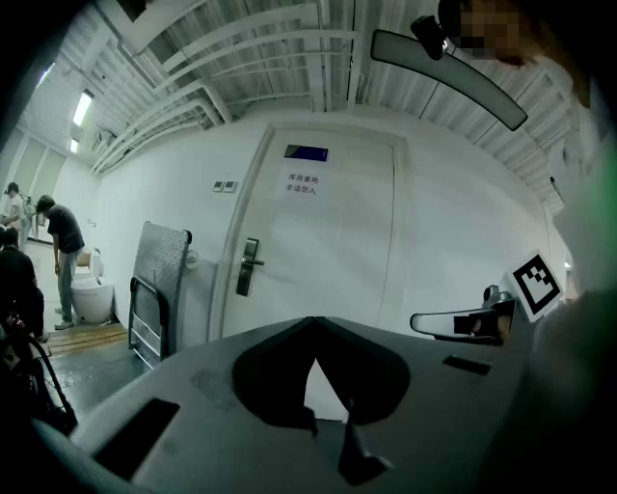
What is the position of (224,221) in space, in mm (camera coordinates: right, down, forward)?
(-563, -155, 870)

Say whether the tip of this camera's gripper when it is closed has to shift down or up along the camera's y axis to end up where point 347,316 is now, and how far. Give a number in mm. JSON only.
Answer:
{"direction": "down", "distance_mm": 326}

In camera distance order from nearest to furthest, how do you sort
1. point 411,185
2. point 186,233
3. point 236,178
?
point 186,233 → point 411,185 → point 236,178

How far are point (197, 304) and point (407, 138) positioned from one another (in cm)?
195.2

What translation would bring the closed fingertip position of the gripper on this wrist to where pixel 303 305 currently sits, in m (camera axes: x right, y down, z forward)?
(-0.044, 0.265, 0.624)

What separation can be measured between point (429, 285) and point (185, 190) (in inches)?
74.03

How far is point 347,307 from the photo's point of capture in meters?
0.718

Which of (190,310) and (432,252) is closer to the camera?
(432,252)

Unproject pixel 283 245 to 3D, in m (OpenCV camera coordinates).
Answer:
(-0.143, 0.003, 0.790)

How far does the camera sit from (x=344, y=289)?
0.734 metres

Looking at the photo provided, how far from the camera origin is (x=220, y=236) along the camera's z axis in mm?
856

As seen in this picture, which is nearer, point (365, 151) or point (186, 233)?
point (186, 233)

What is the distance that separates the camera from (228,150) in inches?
38.48

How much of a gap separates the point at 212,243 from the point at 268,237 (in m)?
0.410

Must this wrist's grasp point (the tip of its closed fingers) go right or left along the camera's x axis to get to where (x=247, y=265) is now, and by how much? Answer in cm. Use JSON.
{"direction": "left", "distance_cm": 35.9}

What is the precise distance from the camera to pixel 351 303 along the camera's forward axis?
0.720 metres

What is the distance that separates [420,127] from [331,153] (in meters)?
0.921

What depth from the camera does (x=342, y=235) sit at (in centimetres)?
77.9

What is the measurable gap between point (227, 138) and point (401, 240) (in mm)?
1570

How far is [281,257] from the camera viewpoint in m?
0.781

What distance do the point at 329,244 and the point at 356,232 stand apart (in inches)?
6.55

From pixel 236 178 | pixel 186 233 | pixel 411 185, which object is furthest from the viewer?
pixel 236 178

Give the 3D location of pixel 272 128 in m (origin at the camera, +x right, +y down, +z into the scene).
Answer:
(-0.294, -0.909, 0.944)

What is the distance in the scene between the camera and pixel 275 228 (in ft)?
2.650

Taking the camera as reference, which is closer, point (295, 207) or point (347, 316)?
point (347, 316)

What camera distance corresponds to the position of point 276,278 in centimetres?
76.5

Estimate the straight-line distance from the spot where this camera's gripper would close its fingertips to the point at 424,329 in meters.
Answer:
0.150
